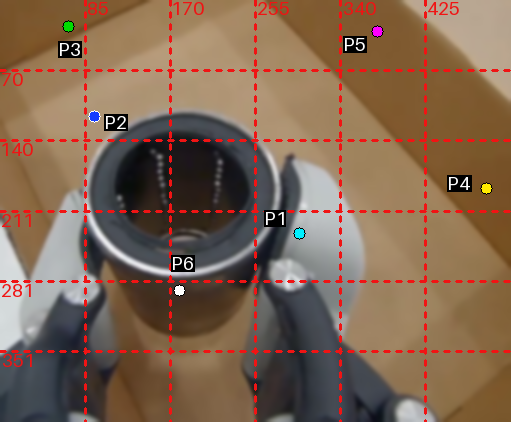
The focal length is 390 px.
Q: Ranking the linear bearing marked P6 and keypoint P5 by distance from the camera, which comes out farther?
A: keypoint P5
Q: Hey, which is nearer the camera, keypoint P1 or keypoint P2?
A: keypoint P1
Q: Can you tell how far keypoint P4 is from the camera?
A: 21.0 cm
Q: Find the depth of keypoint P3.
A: 23.7 cm
